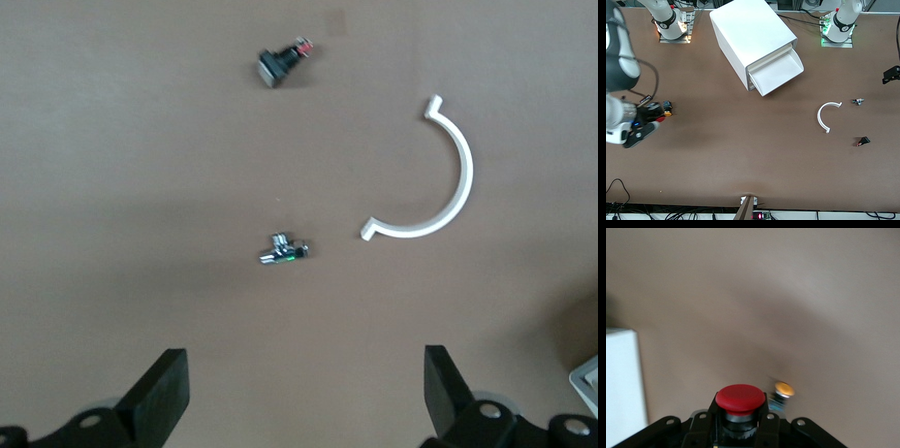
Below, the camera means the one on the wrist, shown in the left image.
side offset the chrome fitting near (284, 252) (metres)	left 0.05
measured depth of the chrome fitting near (284, 252) (metres)	0.50
